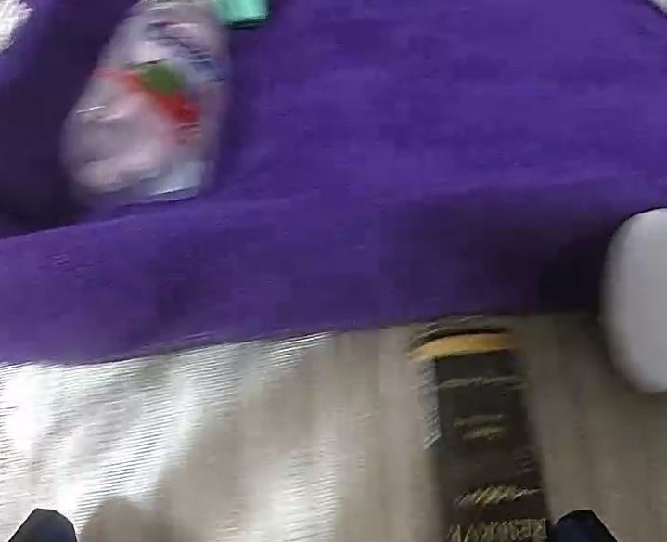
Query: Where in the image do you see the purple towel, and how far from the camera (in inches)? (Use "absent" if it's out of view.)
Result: [460, 81], 7 inches
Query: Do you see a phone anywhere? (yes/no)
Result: No
